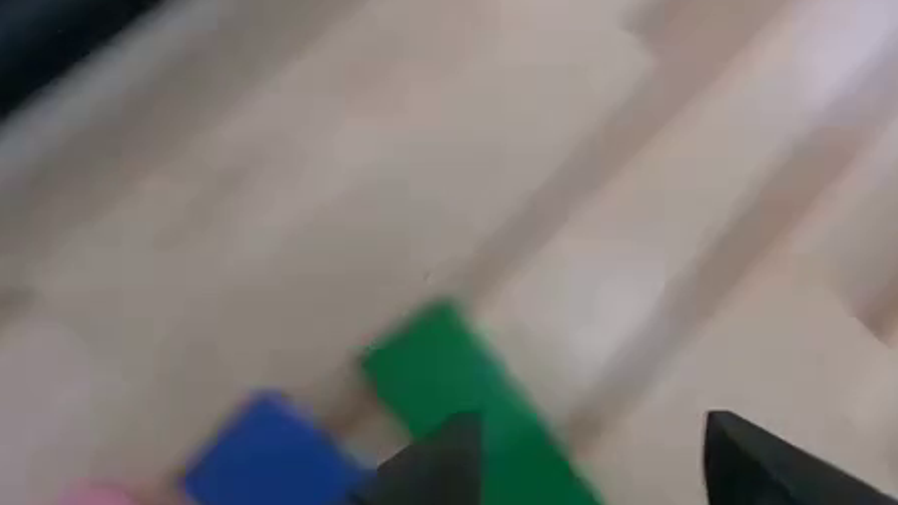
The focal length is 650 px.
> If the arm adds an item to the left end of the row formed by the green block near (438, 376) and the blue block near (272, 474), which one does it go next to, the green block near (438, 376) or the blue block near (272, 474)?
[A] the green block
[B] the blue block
[B] the blue block
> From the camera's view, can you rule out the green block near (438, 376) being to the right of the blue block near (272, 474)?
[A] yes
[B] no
[B] no
